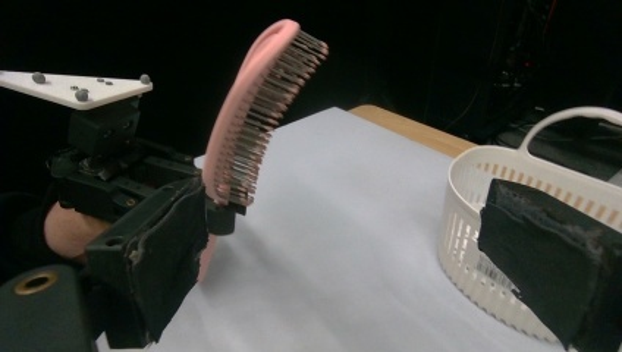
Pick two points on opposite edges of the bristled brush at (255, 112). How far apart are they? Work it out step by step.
Actual size ≈ 3.5 cm
Endpoints: (226, 97), (278, 124)
Size in pixels = sqrt((278 - 226)^2 + (124 - 97)^2) = 59 px
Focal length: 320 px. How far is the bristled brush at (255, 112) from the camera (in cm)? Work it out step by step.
Distance from the camera = focal length * actual size / size in pixels = 320 * 3.5 / 59 = 19.0 cm
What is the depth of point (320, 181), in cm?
45.7
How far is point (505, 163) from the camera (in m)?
0.31
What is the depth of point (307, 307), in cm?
29.5
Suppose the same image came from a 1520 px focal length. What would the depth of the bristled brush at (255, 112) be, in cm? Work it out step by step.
Distance from the camera = focal length * actual size / size in pixels = 1520 * 3.5 / 59 = 90.2 cm
